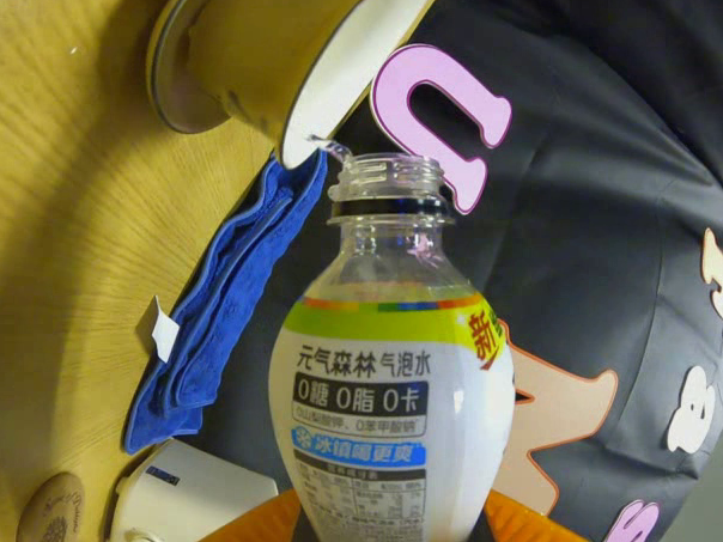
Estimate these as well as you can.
> Which is nearer to us in this shot, pixel (423,49) or pixel (265,412)?
Pixel (265,412)
> please estimate depth for pixel (468,473)
About 0.07 m
> Is pixel (564,510) nearer the camera than pixel (625,215) is? Answer yes or no.
Yes
> What's the z-distance of pixel (571,225) from the camera?
About 0.66 m
> I want to know how far pixel (618,391) is from the camera.
About 0.57 m
